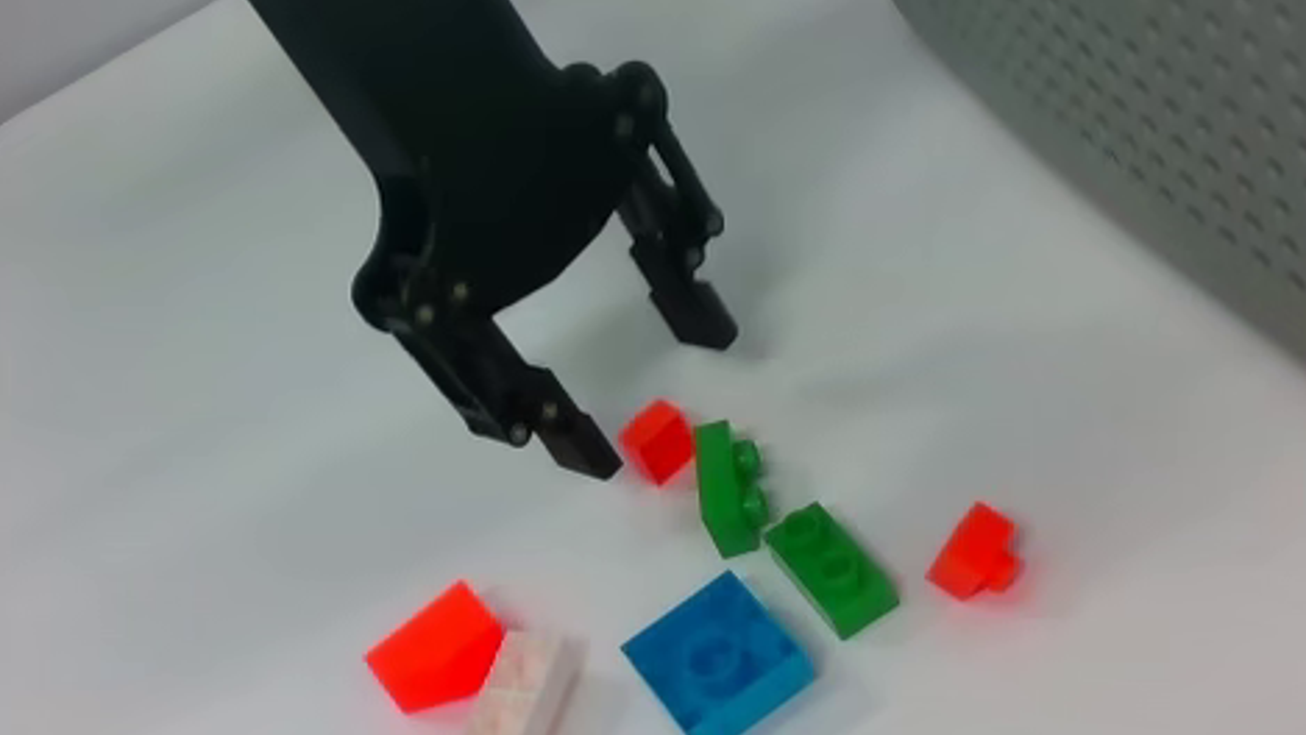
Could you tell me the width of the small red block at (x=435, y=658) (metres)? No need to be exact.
0.03 metres
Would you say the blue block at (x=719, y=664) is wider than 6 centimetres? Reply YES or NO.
NO
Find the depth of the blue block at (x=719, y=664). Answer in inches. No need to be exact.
15 inches or so.
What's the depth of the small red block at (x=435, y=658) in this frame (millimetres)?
Roughly 409 millimetres.
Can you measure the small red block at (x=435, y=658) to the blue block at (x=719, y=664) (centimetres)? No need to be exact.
About 7 centimetres.
